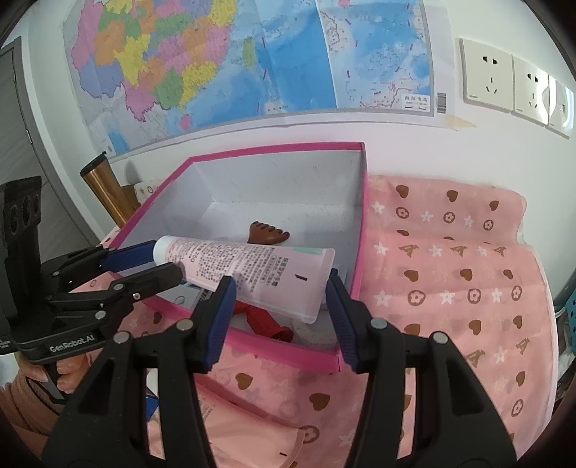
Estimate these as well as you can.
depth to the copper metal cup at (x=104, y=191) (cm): 40.9
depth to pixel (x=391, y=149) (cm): 26.5
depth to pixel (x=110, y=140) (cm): 48.3
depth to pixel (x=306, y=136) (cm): 30.4
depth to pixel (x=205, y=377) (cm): 19.0
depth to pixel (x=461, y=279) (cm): 19.2
